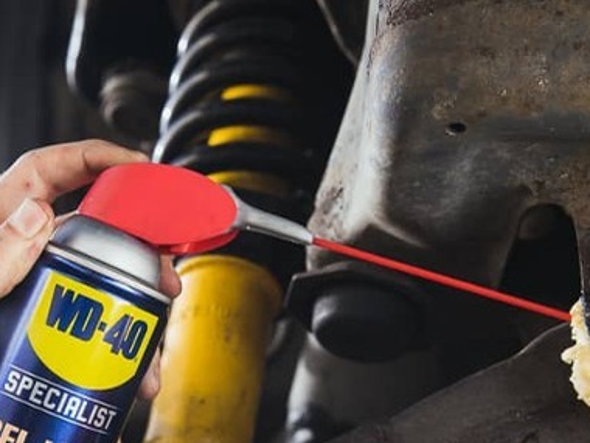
Query: How far does the red straw applicator lie from the point of view of this shot in m? Tell me briefly.
Result: The camera is separated from the red straw applicator by 0.545 metres.
Query: What is the real-world size of the red straw applicator at its longest in m? Tell me briefly.
Result: The estimated length of the red straw applicator is 0.173 metres.
